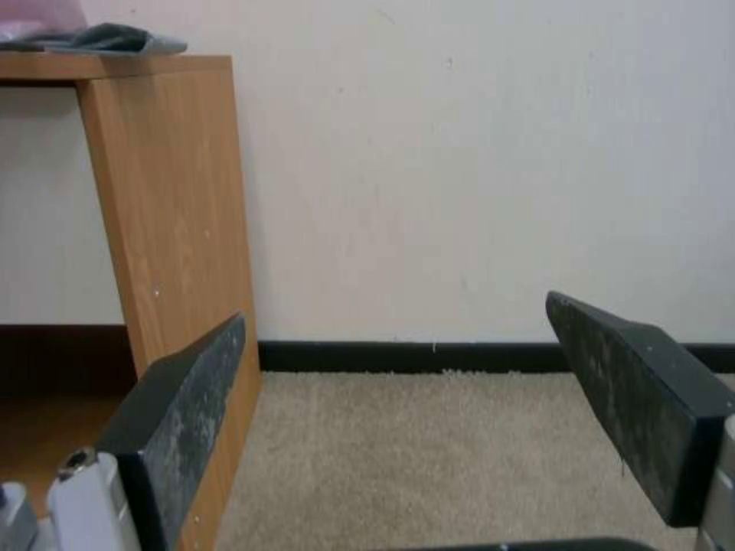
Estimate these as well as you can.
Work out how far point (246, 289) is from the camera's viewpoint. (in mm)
629 millimetres
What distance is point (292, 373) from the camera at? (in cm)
76.0 centimetres
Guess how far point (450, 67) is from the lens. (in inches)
24.2 inches
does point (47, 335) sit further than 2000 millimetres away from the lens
nope
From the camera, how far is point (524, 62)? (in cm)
61.7 centimetres
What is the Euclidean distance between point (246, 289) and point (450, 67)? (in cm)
43.9 centimetres
